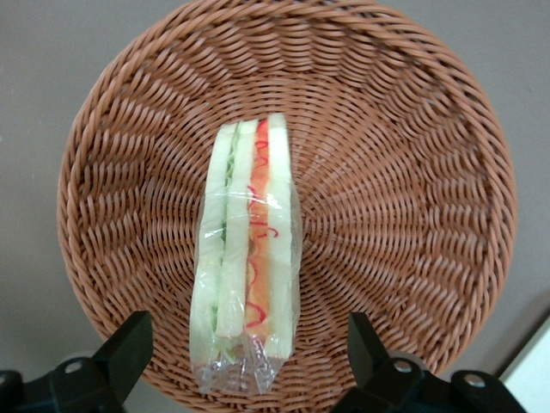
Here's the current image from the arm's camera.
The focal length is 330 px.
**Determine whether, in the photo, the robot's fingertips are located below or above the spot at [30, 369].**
above

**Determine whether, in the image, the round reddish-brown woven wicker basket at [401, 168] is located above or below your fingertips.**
above

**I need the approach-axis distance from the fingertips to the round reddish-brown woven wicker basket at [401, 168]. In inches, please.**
approximately 3.5 inches

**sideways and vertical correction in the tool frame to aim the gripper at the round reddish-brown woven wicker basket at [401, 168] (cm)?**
10.3 centimetres right / 6.9 centimetres up

